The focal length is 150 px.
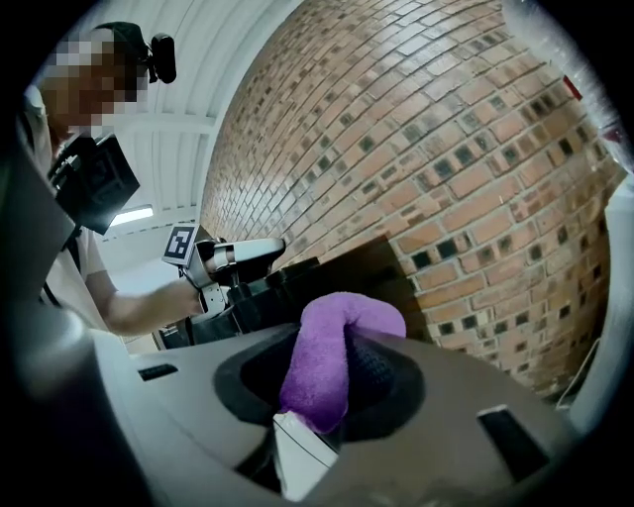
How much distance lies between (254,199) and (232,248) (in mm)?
708

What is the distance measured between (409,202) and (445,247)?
15.1cm

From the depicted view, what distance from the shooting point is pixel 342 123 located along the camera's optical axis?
0.395 m

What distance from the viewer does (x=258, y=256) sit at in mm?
203

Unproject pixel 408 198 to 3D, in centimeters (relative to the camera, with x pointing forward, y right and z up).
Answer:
(35.0, 24.1, 13.7)

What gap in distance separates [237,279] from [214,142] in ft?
5.231

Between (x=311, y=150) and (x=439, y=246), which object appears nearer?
(x=439, y=246)

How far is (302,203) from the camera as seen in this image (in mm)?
581

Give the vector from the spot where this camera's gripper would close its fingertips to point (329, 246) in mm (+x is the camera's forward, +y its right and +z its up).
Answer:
(444, 49, 67)

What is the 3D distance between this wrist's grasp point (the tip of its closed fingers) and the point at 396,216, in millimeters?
385

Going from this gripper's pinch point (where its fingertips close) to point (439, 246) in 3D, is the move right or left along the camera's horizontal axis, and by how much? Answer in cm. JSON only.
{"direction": "right", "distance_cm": 32.5}

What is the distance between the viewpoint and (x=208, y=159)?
1.215 metres

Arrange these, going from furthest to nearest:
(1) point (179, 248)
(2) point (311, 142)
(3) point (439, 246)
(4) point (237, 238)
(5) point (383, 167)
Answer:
(4) point (237, 238) → (2) point (311, 142) → (5) point (383, 167) → (3) point (439, 246) → (1) point (179, 248)

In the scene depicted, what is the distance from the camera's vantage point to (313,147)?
0.483 metres

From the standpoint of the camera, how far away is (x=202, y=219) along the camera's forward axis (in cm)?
173.6

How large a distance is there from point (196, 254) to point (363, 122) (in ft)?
1.732

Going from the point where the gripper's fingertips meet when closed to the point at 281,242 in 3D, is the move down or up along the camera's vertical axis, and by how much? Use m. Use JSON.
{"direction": "up", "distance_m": 0.065}

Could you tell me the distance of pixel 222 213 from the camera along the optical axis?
1173mm

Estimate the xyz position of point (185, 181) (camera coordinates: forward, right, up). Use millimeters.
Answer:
(1592, -1876, 969)

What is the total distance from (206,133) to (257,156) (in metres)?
1.142

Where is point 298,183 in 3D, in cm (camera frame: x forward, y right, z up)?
(56.8, -7.8, 26.7)

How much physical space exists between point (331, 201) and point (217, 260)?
1.333 feet

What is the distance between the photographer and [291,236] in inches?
26.24

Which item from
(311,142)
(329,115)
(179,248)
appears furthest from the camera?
(311,142)

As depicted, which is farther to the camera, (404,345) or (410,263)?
(410,263)

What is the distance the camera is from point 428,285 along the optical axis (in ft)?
1.200

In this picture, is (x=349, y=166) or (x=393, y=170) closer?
(x=393, y=170)
